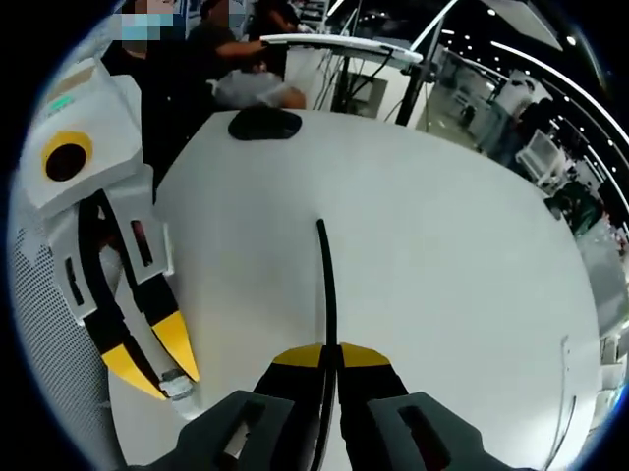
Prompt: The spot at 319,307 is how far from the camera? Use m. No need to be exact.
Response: It's roughly 0.14 meters from the lens.

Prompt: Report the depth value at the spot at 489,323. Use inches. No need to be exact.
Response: Roughly 6 inches.

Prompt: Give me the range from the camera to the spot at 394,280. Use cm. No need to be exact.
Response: The spot at 394,280 sits about 16 centimeters away.

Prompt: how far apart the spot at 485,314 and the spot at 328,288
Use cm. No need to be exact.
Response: It's about 16 centimeters.

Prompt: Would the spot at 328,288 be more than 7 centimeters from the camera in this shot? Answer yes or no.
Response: yes

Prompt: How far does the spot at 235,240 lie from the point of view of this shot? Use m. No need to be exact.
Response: It's roughly 0.16 meters from the lens.

